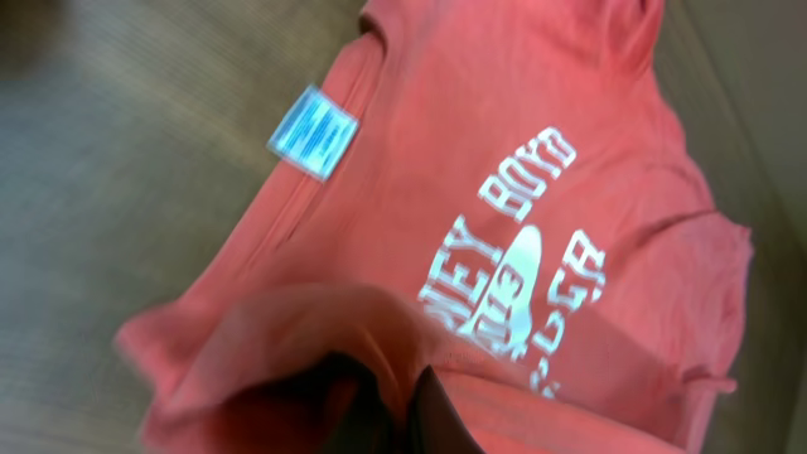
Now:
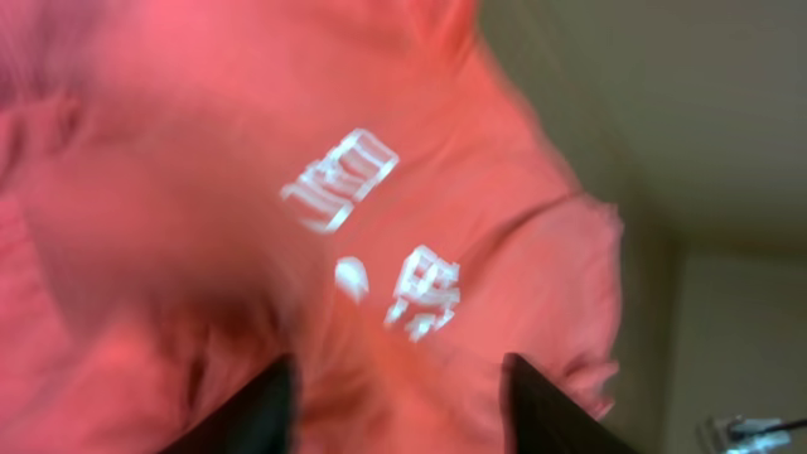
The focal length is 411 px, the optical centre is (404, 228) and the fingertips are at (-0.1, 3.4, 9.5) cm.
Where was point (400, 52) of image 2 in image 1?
[594, 65]
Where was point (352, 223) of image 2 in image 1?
[542, 197]
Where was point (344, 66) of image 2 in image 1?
[550, 75]
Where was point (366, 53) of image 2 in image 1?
[567, 66]
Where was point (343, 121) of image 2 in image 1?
[543, 119]
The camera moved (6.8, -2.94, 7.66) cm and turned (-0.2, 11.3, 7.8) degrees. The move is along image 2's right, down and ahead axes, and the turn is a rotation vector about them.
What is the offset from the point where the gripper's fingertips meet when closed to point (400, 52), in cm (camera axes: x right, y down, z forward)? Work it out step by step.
In image 1: (594, 65)
Lens distortion: small
Corrected for the turn = (594, 65) rotated by (0.2, -11.3, -7.8) degrees = (481, 56)
Parallax in x = 481 - 400 = 81 px
Pixels from centre = 481 - 404 = 77 px
Depth = (focal length × move right - pixels from centre × move ahead) / parallax = (411 × 6.8 - 77 × 7.66) / 81 = (2794.8 - 589.82) / 81 = 2204.98 / 81 = 27.2 cm
Right of the camera = (x - centre x) × depth / focal length = (400 - 404) × 27.2 / 411 = -0.3 cm
Down from the camera = (y - centre y) × depth / focal length = (52 - 228) × 27.2 / 411 = -11.6 cm
Offset = (right, down, depth) - fingertips = (-0.3, -11.6, 27.2) - (-0.1, 3.4, 9.5) = (-0.2, -15.0, 17.7) cm
Between the fingers? no
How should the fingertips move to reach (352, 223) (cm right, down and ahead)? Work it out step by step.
In image 1: (542, 197)
Lens distortion: small
Corrected for the turn = (542, 197) rotated by (0.2, -11.3, -7.8) degrees = (451, 185)
Parallax in x = 451 - 352 = 99 px
Pixels from centre = 451 - 404 = 47 px
Depth = (focal length × move right - pixels from centre × move ahead) / parallax = (411 × 6.8 - 47 × 7.66) / 99 = (2794.8 - 360.02) / 99 = 2434.78 / 99 = 24.6 cm
Right of the camera = (x - centre x) × depth / focal length = (352 - 404) × 24.6 / 411 = -3.1 cm
Down from the camera = (y - centre y) × depth / focal length = (223 - 228) × 24.6 / 411 = -0.3 cm
Offset = (right, down, depth) - fingertips = (-3.1, -0.3, 24.6) - (-0.1, 3.4, 9.5) = (-3.0, -3.7, 15.1) cm
Between the fingers? no
